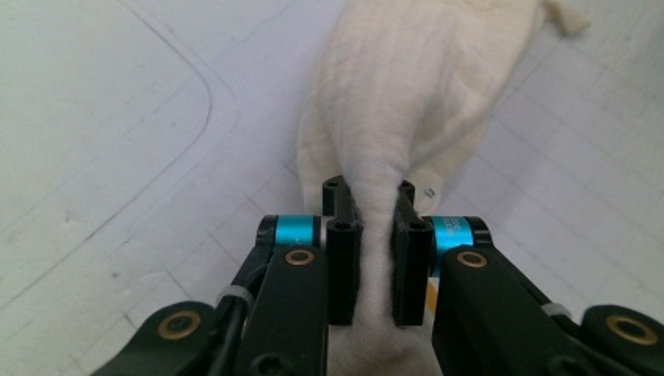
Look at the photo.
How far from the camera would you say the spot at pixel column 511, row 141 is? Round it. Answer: 0.15 meters.
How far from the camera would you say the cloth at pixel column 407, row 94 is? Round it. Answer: 0.09 meters.
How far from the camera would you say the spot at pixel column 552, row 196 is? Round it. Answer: 0.14 meters.
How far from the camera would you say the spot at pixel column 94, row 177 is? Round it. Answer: 0.13 meters.
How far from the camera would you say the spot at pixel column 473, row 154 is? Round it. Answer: 0.14 meters.
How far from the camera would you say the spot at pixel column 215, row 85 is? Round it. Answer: 0.15 meters.
